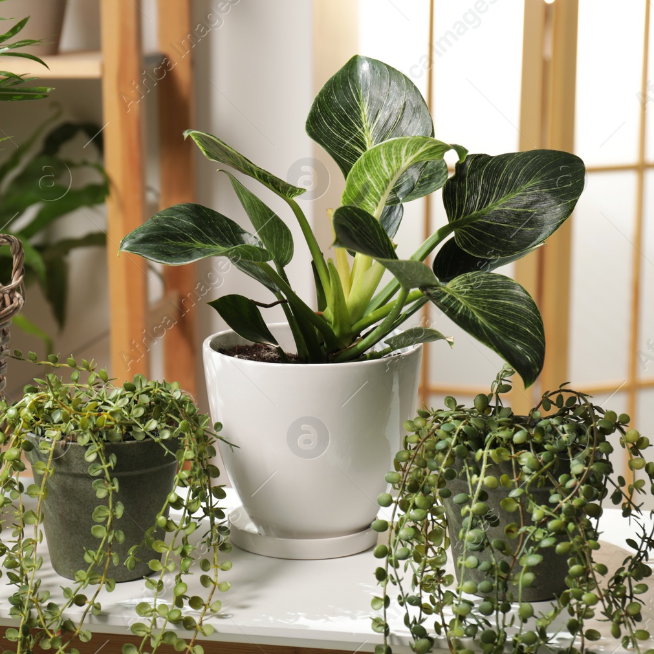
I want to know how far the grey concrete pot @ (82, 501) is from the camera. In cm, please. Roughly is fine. Close to 97 cm.
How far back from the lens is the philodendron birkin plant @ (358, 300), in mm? About 1035 mm from the camera.
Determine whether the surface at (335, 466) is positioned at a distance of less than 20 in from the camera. no
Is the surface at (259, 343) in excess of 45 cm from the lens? yes
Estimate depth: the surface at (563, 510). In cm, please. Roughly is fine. Close to 89 cm.
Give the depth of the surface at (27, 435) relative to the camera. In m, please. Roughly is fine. Looks like 0.98 m.
